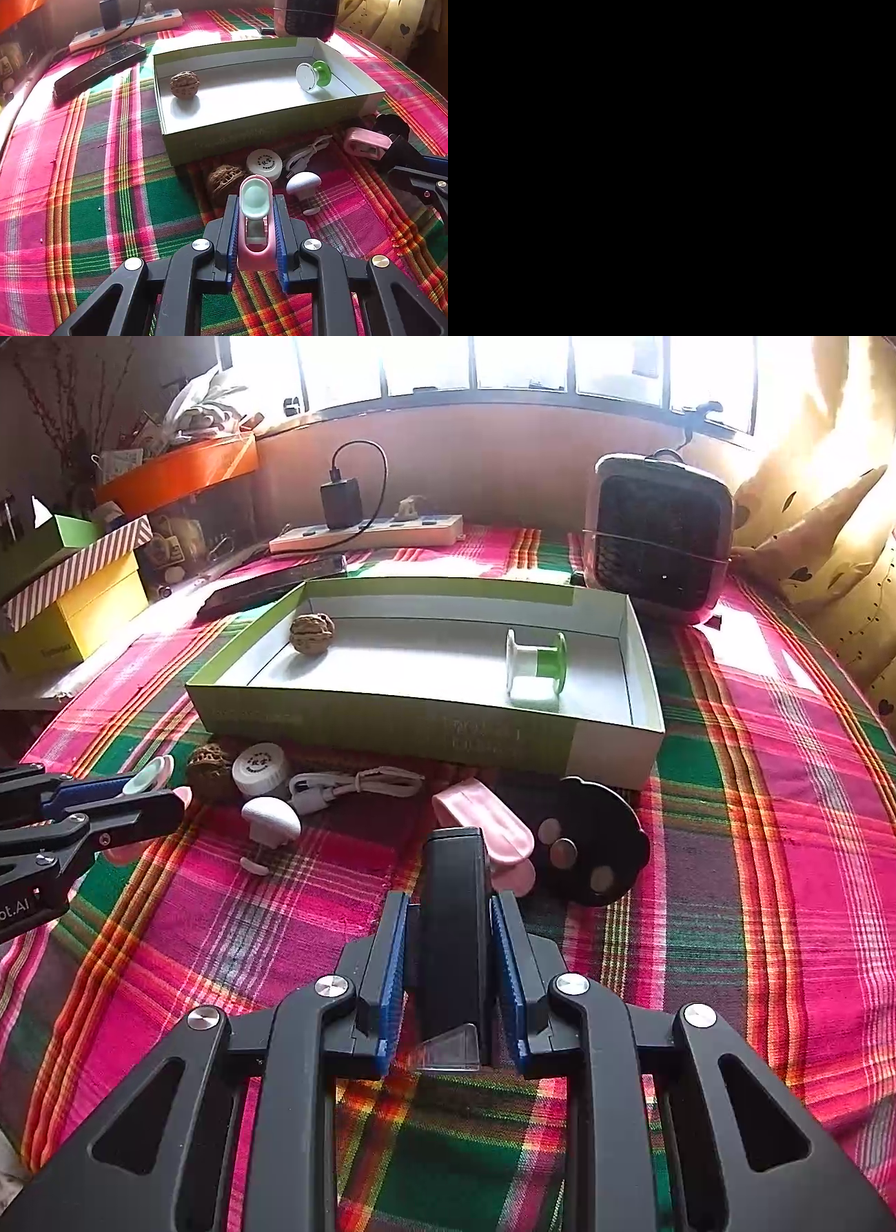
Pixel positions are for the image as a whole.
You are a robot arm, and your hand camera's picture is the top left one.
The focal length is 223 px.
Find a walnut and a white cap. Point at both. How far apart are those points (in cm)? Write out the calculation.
Walnut: pixel (184, 84), depth: about 21.6 cm
White cap: pixel (264, 163), depth: about 16.2 cm
Gap across the image: about 11.0 cm
Depth gap = 21.6 - 16.2 = 5.4 cm
Total distance = sqrt(gap across the image^2 + depth gap^2) = sqrt(11.0^2 + 5.4^2) = 12.3 cm
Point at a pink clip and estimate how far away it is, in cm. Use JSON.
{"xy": [367, 144], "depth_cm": 18.4}
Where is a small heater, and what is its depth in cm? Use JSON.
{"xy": [307, 5], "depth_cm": 31.6}
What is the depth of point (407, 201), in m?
0.169
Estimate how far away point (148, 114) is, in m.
0.213
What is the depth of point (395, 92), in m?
0.301
